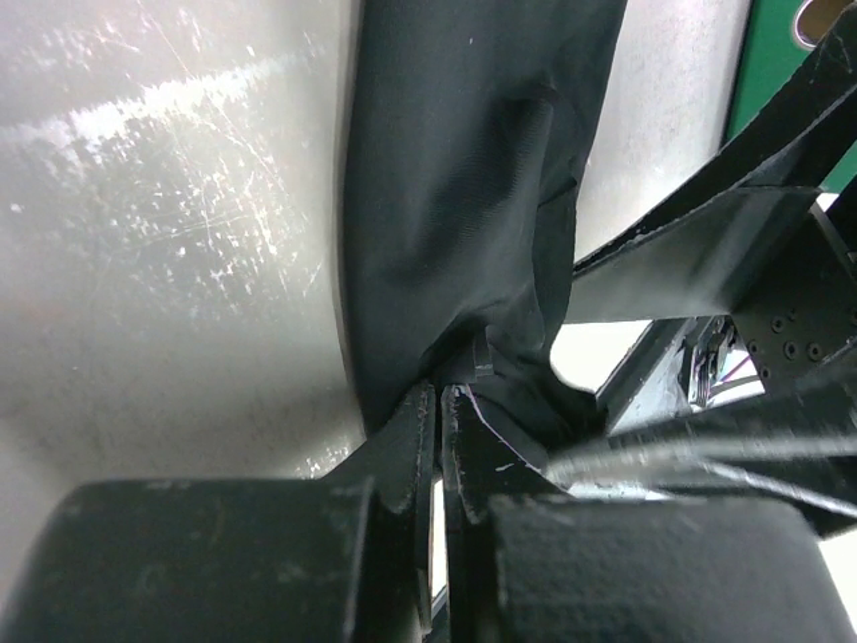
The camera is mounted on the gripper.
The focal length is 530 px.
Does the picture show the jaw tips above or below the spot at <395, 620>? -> Above
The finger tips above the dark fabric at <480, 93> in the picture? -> No
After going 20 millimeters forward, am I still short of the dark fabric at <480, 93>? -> Yes
